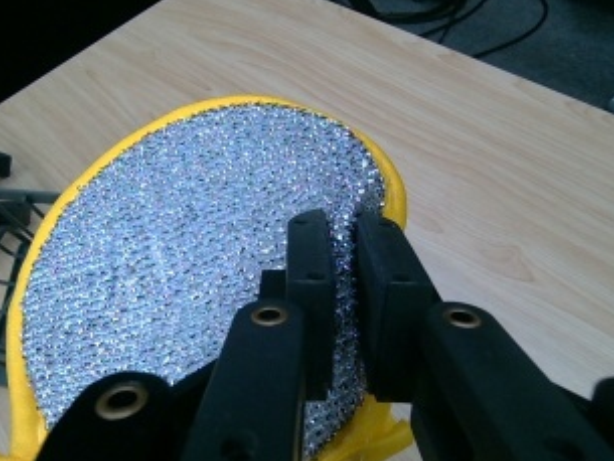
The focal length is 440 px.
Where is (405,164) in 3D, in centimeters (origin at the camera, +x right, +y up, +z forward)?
(7.9, 5.3, 35.2)

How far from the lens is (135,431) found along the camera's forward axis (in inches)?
2.07

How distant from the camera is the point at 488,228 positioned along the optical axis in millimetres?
313

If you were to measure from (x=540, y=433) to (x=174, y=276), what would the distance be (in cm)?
9.2

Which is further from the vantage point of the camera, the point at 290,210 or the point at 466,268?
the point at 466,268

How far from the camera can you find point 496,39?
58.19 inches

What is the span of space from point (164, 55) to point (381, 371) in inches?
18.42

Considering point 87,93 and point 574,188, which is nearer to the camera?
point 574,188

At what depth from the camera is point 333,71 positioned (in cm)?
42.0

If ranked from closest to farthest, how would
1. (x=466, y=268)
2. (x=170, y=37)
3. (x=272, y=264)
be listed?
1. (x=272, y=264)
2. (x=466, y=268)
3. (x=170, y=37)

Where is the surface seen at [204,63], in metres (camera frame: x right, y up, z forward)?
(-0.106, 0.172, 0.449)

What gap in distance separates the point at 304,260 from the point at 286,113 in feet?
0.236

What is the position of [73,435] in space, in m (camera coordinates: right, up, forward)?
(-0.028, -0.025, 0.052)

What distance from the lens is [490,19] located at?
1535 millimetres

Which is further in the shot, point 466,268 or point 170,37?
point 170,37

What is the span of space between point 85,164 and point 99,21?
40.0 cm

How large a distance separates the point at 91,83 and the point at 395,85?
1.019 ft

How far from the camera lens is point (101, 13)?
26.15 inches

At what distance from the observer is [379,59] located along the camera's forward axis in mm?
422

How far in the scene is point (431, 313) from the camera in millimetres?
75

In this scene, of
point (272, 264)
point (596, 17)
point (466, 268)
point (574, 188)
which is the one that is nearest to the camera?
point (272, 264)

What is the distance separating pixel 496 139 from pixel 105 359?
33.8 cm

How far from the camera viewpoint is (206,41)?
0.469 metres
